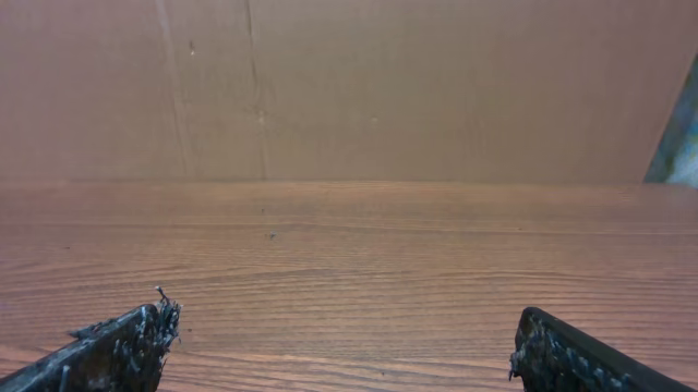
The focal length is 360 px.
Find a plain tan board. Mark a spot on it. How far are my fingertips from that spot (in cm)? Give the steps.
Where the fingertips would meet: pixel (345, 324), depth ≈ 9.5 cm
Plain tan board: pixel (473, 90), depth ≈ 56.2 cm
Forward = object depth - fingertip depth = 56.2 - 9.5 = 46.7 cm
Right of the fingertips ≈ 20.4 cm
Down from the fingertips ≈ -20.0 cm
Total distance = √(forward² + right² + down²) = √(46.7² + 20.4² + (-20.0)²) = 54.7 cm
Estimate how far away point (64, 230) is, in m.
0.499
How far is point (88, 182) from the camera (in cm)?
65.3
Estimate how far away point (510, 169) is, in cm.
61.2
